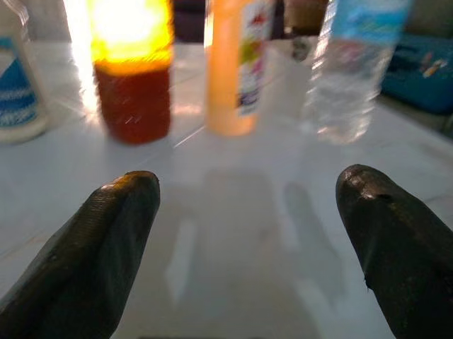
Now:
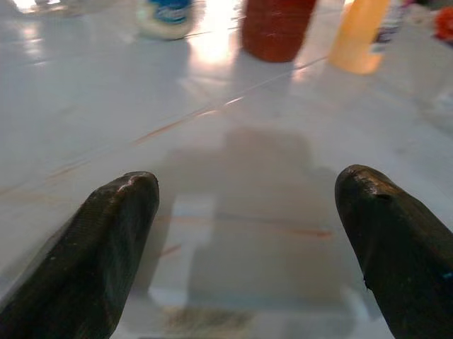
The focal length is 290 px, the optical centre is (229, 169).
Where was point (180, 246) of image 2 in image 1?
out of view
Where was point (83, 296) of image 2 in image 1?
on the gripper
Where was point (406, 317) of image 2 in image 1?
on the gripper
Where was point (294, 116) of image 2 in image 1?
hidden
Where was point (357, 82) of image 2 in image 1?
[230, 147]
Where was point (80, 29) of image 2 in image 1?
out of view
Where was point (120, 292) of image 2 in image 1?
on the gripper
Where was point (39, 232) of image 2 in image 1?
out of view
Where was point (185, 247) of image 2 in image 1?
out of view
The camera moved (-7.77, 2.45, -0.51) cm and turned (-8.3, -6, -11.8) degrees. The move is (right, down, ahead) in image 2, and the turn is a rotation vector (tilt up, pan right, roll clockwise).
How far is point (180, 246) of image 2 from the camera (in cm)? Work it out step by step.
Match in image 1: out of view, so can't triangulate
Depth ≈ 10.7 cm
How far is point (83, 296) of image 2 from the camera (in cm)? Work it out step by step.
Match in image 1: it moves with the camera, so can't triangulate
Depth ≈ 5.9 cm
